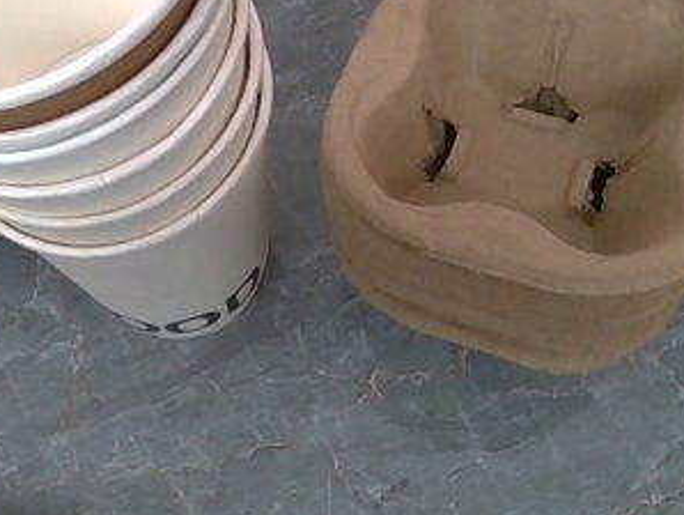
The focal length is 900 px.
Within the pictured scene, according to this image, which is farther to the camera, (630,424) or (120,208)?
(630,424)

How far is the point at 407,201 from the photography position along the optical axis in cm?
27.2

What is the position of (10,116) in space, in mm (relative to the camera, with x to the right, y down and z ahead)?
(-59, -25, 154)

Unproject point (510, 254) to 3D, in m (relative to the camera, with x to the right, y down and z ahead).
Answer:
(0.039, -0.001, 0.220)

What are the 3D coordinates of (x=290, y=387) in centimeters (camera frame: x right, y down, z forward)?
(-1.8, 4.5, 31.3)

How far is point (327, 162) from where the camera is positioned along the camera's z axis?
0.24m

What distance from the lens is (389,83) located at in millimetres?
248

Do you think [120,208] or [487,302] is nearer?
[120,208]

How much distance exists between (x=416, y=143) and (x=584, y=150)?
0.05 m

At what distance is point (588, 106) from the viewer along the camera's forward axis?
284mm

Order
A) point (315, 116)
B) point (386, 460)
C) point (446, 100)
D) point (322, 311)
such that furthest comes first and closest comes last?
point (315, 116) > point (322, 311) > point (386, 460) > point (446, 100)

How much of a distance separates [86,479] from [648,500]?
184 millimetres

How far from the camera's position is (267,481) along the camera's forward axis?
0.30m

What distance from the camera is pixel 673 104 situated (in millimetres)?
256

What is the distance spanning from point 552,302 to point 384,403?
0.329ft

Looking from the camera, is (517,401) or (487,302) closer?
(487,302)

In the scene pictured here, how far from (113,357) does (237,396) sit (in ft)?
0.16

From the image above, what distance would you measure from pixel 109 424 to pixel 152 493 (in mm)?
30

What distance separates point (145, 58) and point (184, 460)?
177mm

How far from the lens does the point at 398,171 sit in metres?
0.26

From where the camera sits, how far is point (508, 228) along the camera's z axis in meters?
0.22

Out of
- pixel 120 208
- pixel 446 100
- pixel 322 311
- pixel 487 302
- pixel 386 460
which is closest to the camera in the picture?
pixel 120 208

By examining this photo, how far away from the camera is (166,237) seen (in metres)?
0.22
